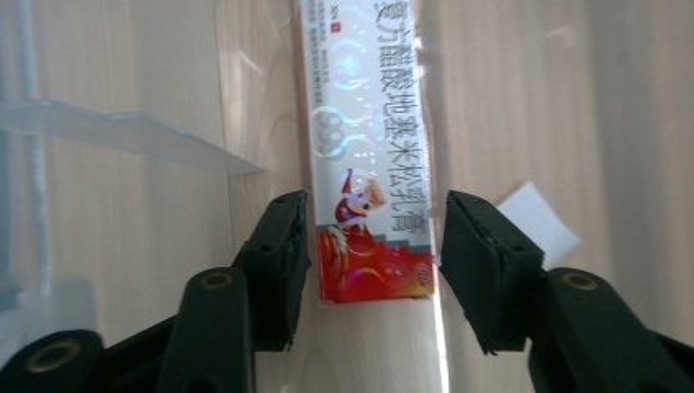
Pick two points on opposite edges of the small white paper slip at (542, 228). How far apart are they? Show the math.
Physical span ≈ 3.3 cm
Edges: (514, 193), (563, 255)
Span in the image = sqrt((563 - 514)^2 + (255 - 193)^2) = 79 px
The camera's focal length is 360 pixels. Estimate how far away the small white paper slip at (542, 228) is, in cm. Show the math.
Depth = focal length * physical span / span in the image = 360 * 3.3 / 79 = 15.0 cm
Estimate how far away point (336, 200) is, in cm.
9.5
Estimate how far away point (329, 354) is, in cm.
14.7
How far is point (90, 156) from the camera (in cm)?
14.7
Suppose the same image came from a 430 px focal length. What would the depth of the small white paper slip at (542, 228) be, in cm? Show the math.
Depth = focal length * physical span / span in the image = 430 * 3.3 / 79 = 18.0 cm
